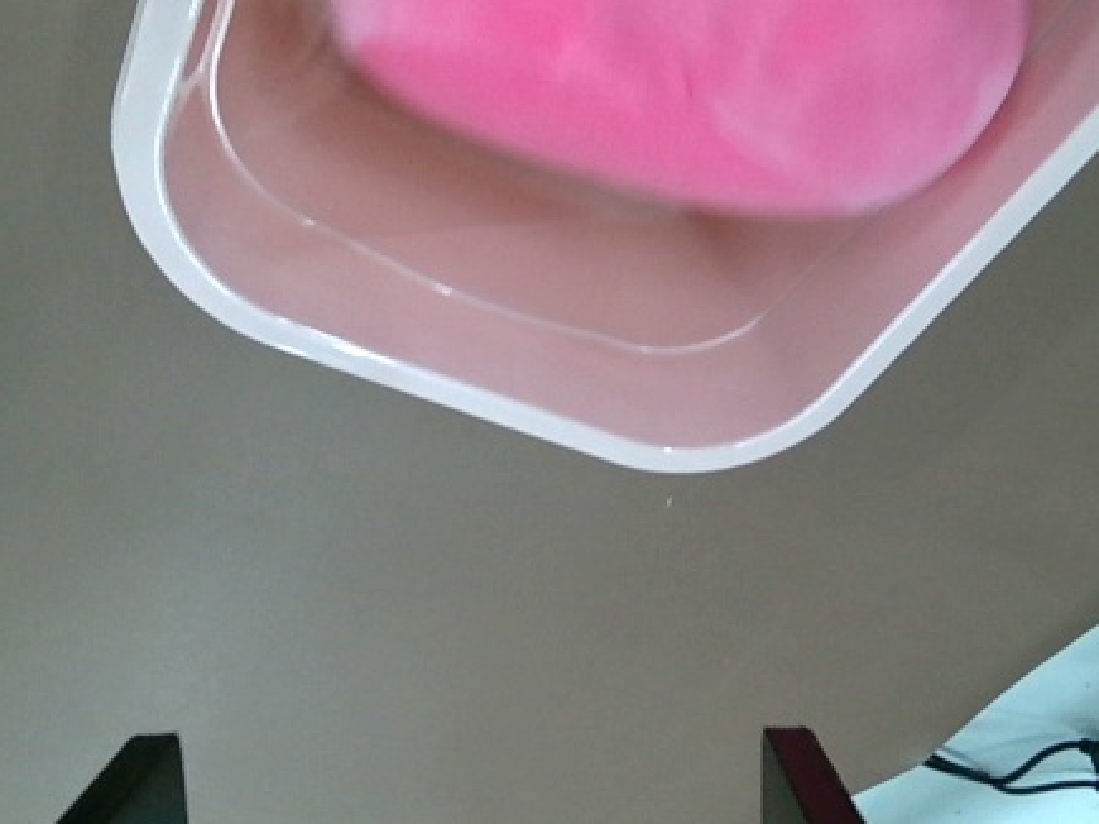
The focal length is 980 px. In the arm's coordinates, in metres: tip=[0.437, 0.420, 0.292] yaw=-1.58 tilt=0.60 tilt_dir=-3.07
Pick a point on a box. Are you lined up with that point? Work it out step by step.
Box: at (637, 334)
Where the gripper would land if lowered straight down: (456, 59)
Error right in the image ≈ 0.061 m
Error up in the image ≈ -0.066 m
Image right, in the arm's axes = (cos(yaw), sin(yaw)) = (cos(-1.58), sin(-1.58)) = (-0.009, -1.000)
Image up, in the arm's axes = (-sin(yaw), cos(yaw)) = (1.000, -0.009)
Move = error right × image right + error up × image up = 0.061 × (-0.009, -1.000) + (-0.066) × (1.000, -0.009) = (-0.067, -0.060) m
Goal = tip + move = (0.437, 0.420) + (-0.067, -0.060) = (0.370, 0.360) m
Length of the move = √((-0.067)² + (-0.060)²) = 0.090 m
Lined up (within 0.02 m)? 0.090 ≥ 0.02, so no
